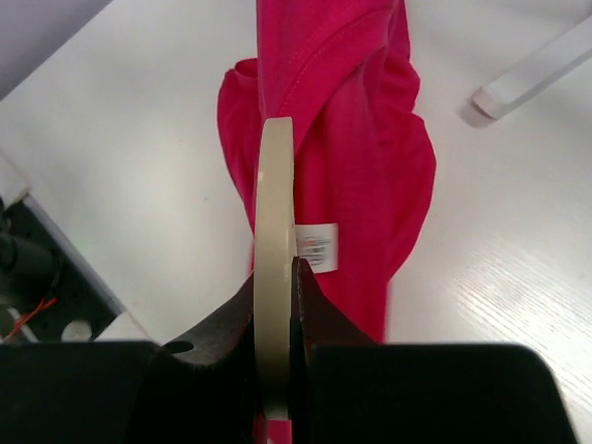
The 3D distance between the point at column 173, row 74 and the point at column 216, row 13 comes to 3.9 inches.
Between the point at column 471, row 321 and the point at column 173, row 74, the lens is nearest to the point at column 471, row 321.
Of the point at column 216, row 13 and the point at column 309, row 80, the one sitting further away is the point at column 216, row 13.
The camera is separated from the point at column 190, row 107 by 18.5 inches.
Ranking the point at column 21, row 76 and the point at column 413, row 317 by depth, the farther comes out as the point at column 21, row 76.
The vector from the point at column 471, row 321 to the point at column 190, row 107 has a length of 14.4 inches.
